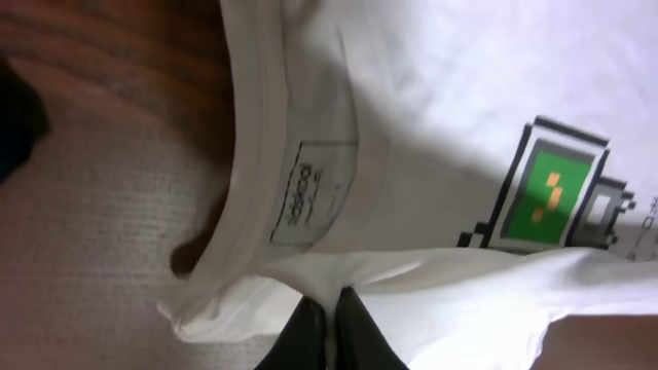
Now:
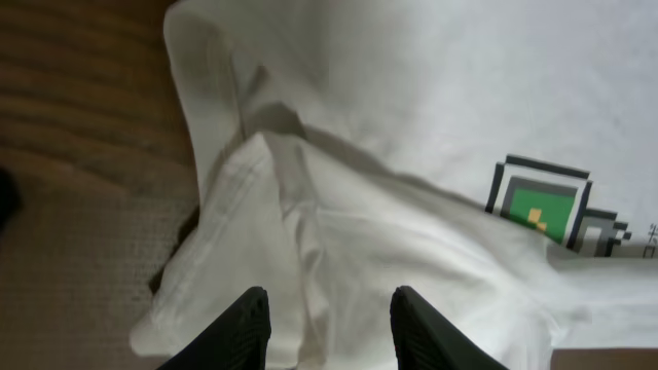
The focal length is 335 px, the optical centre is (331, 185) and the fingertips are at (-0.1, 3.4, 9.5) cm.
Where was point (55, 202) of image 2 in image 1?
[84, 128]
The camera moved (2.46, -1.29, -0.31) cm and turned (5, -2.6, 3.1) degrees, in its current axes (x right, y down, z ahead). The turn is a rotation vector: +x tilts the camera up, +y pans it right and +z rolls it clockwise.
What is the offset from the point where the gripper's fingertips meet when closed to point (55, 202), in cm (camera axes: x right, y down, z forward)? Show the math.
Match in image 1: (84, 128)
Lens distortion: small
Without the rotation = (84, 128) rotated by (-5, 2.6, -3.1) degrees = (107, 171)
Shift in x = 107 - 55 = 52 px
Pixels from centre = 107 - 331 = -224 px
Depth = (focal length × move right - pixels from centre × move ahead) / shift = (335 × 2.46 - (-224) × (-0.31)) / 52 = (824.1 - 69.44) / 52 = 754.66 / 52 = 14.5 cm
Right of the camera ≈ -12.1 cm
Down from the camera ≈ 0.8 cm
From the fingertips = (right, down, depth) - fingertips = (-12.1, 0.8, 14.5) - (-0.1, 3.4, 9.5) = (-12.0, -2.6, 5.0) cm
Between the fingers? no
